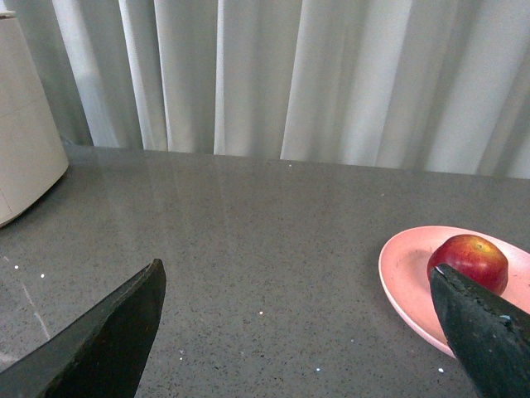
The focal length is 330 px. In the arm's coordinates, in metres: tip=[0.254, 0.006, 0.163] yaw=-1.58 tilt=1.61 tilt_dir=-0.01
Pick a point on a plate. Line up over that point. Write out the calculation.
Plate: at (402, 278)
Where the gripper would land: below the image
Error right in the image: about 0.177 m
Error up in the image: about 0.255 m
Image right, in the arm's axes = (cos(yaw), sin(yaw)) = (cos(-1.58), sin(-1.58)) = (-0.009, -1.000)
Image up, in the arm's axes = (-sin(yaw), cos(yaw)) = (1.000, -0.009)
Move = error right * image right + error up * image up = 0.177 * (-0.009, -1.000) + 0.255 * (1.000, -0.009) = (0.253, -0.179) m
New position = tip + move = (0.254, 0.006) + (0.253, -0.179) = (0.507, -0.173) m
Length of the move = sqrt(0.253^2 + (-0.179)^2) = 0.310 m
Lined up before moving (within 0.02 m)? 0.310 >= 0.02, so no
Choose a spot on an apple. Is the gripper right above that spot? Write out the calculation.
Apple: at (469, 258)
Where the gripper would land: below the image
Error right in the image: about 0.225 m
Error up in the image: about 0.217 m
Image right, in the arm's axes = (cos(yaw), sin(yaw)) = (cos(-1.58), sin(-1.58)) = (-0.009, -1.000)
Image up, in the arm's axes = (-sin(yaw), cos(yaw)) = (1.000, -0.009)
Move = error right * image right + error up * image up = 0.225 * (-0.009, -1.000) + 0.217 * (1.000, -0.009) = (0.215, -0.227) m
New position = tip + move = (0.254, 0.006) + (0.215, -0.227) = (0.469, -0.221) m
Length of the move = sqrt(0.215^2 + (-0.227)^2) = 0.313 m
Lined up (within 0.02 m)? 0.313 >= 0.02, so no
